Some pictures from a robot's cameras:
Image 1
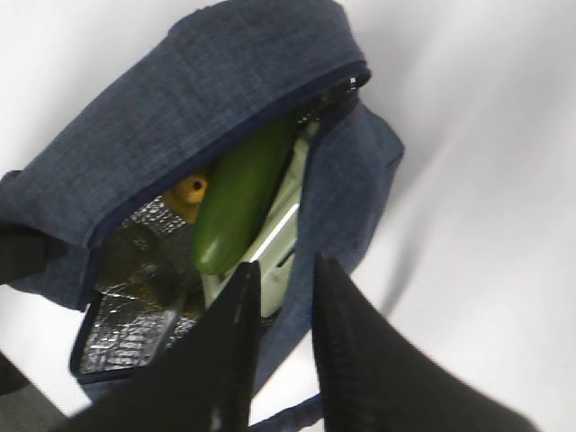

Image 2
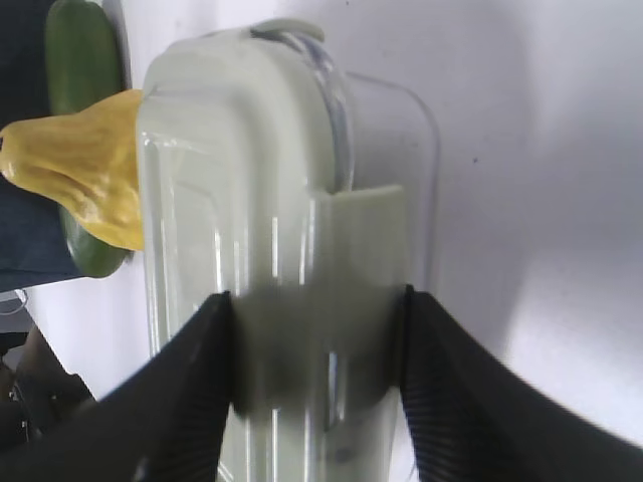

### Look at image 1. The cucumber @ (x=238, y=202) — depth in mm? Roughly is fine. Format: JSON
{"value_mm": 257}

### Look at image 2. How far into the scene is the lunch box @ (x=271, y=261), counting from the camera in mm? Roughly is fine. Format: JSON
{"value_mm": 97}

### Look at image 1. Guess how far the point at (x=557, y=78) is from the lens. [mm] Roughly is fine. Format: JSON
{"value_mm": 318}

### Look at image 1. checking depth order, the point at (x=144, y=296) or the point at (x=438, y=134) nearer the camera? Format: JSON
{"value": "point at (x=144, y=296)"}

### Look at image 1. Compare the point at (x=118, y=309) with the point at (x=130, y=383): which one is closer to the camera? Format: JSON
{"value": "point at (x=130, y=383)"}

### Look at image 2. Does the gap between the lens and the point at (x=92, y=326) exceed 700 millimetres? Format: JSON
{"value": false}

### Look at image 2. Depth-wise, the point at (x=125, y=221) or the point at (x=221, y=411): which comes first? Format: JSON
{"value": "point at (x=221, y=411)"}

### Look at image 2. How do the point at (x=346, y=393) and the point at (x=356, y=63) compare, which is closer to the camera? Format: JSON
{"value": "point at (x=346, y=393)"}

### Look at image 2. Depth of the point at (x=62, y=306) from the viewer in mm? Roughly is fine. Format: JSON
{"value_mm": 517}

